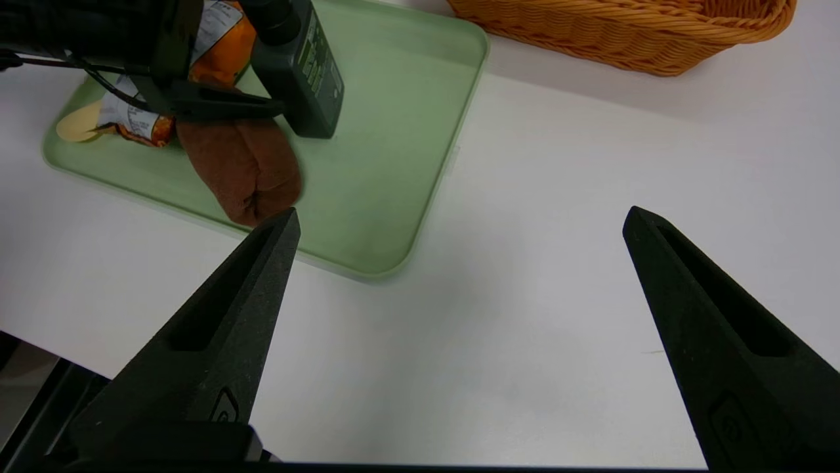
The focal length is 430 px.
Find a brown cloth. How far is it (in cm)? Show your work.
Location: (240, 153)
Edge pixels: (203, 180), (285, 135)
Apparent size = √((285 - 203)² + (180 - 135)²) = 94 px
Actual size ≈ 7.1 cm
Depth = focal length × actual size / apparent size = 430 × 7.1 / 94 = 32.5 cm
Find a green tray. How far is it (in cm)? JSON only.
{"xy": [409, 53], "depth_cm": 41.2}
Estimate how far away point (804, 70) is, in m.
0.37
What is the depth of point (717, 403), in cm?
7.7
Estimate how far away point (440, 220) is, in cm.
35.7
